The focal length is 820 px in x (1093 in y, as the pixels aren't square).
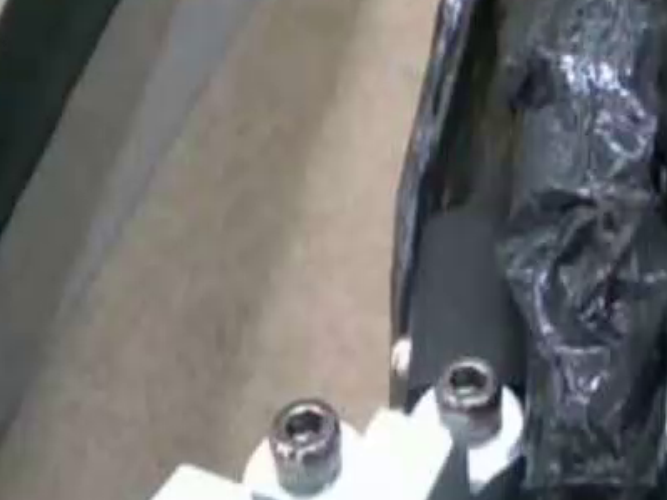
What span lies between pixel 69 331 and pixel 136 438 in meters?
0.090

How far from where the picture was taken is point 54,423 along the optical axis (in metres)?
0.604

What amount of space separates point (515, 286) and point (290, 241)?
1.662 ft

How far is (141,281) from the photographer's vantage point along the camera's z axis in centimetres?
62.9

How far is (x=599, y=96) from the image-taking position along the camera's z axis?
0.344 feet

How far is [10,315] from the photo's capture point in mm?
589

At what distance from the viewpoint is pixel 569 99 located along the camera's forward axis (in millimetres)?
105

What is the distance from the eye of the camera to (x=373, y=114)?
2.069 ft

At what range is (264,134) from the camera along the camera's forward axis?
651 mm

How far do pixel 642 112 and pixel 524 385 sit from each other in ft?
0.104

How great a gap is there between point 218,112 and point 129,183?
0.258ft

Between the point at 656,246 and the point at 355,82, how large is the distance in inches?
21.97

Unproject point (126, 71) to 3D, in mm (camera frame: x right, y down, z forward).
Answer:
(-142, -96, 607)

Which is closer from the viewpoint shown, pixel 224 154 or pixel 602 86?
pixel 602 86

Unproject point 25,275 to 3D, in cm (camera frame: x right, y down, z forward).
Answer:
(-19.9, 1.1, 58.8)

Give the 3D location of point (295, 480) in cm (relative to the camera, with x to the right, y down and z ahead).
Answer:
(-0.4, 1.9, 9.3)

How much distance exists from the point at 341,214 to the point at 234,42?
0.547ft

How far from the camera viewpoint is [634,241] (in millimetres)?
99

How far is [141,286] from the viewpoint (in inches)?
24.72

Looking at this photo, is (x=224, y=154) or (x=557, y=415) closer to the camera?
(x=557, y=415)
